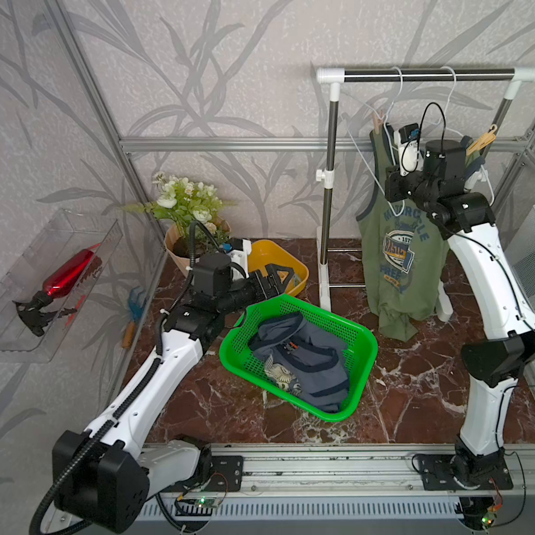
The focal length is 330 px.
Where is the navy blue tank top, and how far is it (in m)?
(309, 361), 0.814 m
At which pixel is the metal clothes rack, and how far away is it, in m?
(513, 76), 0.643 m
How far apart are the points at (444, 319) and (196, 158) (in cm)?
91.2
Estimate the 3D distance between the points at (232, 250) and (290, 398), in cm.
37.2
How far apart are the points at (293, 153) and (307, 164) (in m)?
0.058
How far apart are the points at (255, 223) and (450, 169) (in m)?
0.802
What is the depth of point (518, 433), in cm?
81.5
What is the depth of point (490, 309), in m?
0.510
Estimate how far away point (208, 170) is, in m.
1.048
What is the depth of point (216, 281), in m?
0.566
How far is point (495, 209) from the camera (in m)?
1.128
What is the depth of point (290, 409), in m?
0.844
